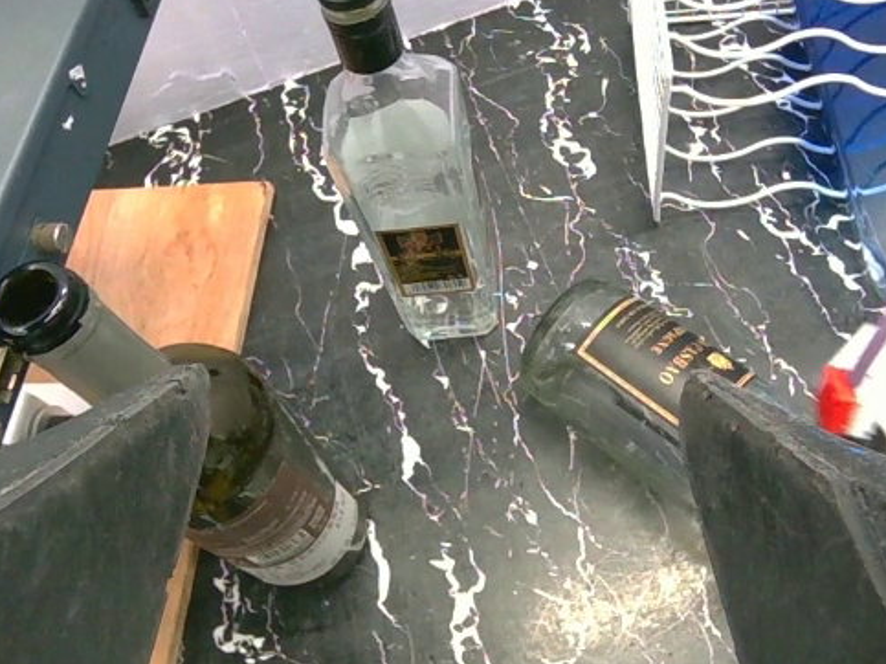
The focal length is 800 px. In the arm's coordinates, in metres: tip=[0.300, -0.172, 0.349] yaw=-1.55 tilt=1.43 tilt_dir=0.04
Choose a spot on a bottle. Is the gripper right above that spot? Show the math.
Bottle: pixel (395, 120)
Going straight down, the gripper lands at: (534, 646)
Offset right in the picture ≈ -0.042 m
Offset up in the picture ≈ 0.195 m
Picture right, in the arm's axes = (cos(yaw), sin(yaw)) = (cos(-1.55), sin(-1.55)) = (0.021, -1.000)
Picture up, in the arm's axes = (-sin(yaw), cos(yaw)) = (1.000, 0.021)
Move = offset right * picture right + offset up * picture up = -0.042 * (0.021, -1.000) + 0.195 * (1.000, 0.021) = (0.194, 0.046) m
New position = tip + move = (0.300, -0.172) + (0.194, 0.046) = (0.494, -0.126) m
Length of the move = sqrt(0.194^2 + 0.046^2) = 0.199 m
Lined up (within 0.02 m)? 0.199 >= 0.02, so no
